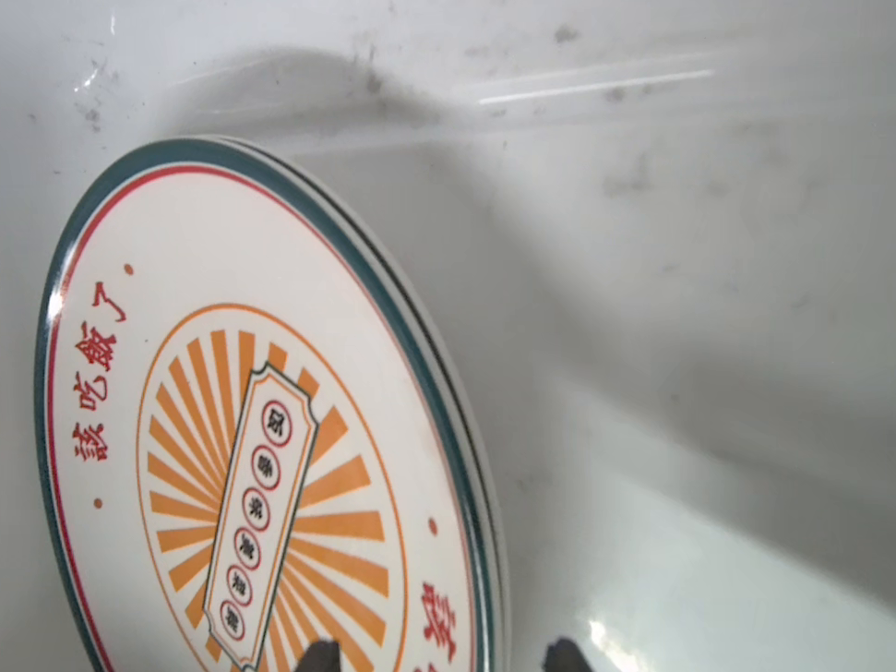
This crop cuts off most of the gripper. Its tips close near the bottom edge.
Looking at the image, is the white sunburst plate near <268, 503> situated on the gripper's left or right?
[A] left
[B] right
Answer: A
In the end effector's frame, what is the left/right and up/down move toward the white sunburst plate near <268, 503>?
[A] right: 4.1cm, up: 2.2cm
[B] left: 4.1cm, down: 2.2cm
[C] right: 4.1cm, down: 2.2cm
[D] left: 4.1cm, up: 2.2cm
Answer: B
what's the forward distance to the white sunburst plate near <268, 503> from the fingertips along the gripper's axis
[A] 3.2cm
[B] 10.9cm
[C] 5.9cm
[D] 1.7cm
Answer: C
